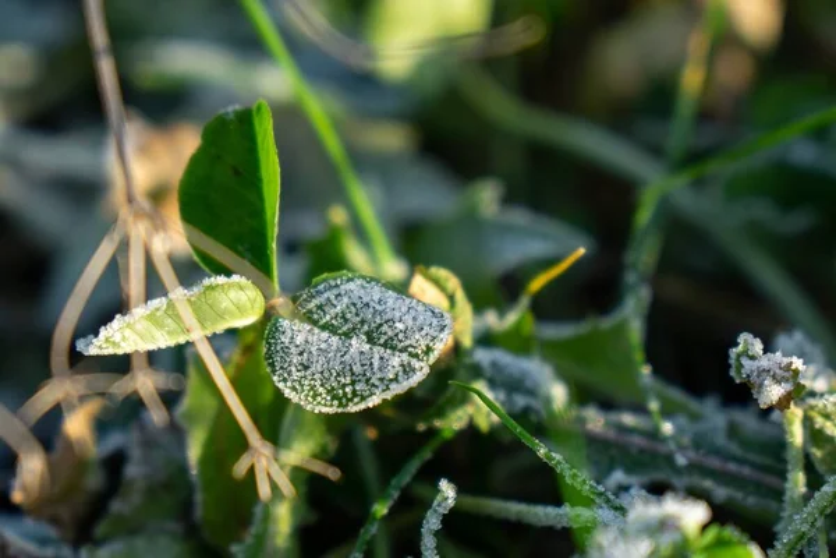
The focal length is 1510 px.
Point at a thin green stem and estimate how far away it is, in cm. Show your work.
Position in the image: (552, 456)
Endpoints: (450, 382), (623, 514)
Span in pixels = √((623 − 450)² + (514 − 382)²) = 218 px
Real span ≈ 1.9 cm
Distance from the camera = focal length × real span ÷ span in pixels = 1510 × 1.9 ÷ 218 = 13.2 cm
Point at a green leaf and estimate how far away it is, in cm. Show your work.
Position in the image: (226, 437)
Endpoints: (215, 543), (243, 331)
Span in pixels = √((243 − 215)² + (543 − 331)²) = 214 px
Real span ≈ 2.1 cm
Distance from the camera = focal length × real span ÷ span in pixels = 1510 × 2.1 ÷ 214 = 14.8 cm
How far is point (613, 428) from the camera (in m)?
0.154
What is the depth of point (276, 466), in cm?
14.5
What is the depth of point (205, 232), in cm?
14.6
